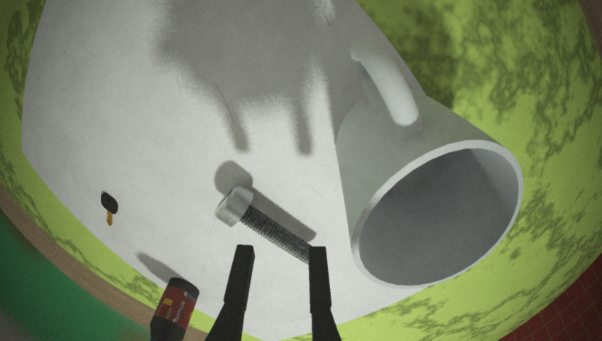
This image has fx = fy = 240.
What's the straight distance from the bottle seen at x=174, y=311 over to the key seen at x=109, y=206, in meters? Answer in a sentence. As the crow flies, the bottle seen at x=174, y=311 to the key seen at x=109, y=206 is 0.140 meters.
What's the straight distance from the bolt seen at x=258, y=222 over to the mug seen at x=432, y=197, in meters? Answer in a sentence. As the crow flies, the bolt seen at x=258, y=222 to the mug seen at x=432, y=197 is 0.125 meters.
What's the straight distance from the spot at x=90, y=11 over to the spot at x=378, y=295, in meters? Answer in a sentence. As the crow flies, the spot at x=90, y=11 to the spot at x=378, y=295 is 0.402 meters.
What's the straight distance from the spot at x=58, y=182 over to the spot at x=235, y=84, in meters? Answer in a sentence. As the crow flies, the spot at x=58, y=182 to the spot at x=235, y=84 is 0.288 meters.
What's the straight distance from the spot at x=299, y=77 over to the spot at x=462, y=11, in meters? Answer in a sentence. As the crow flies, the spot at x=299, y=77 to the spot at x=462, y=11 is 0.117 meters.
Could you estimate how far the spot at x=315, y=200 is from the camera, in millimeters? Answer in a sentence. The depth of the spot at x=315, y=200 is 181 millimeters.
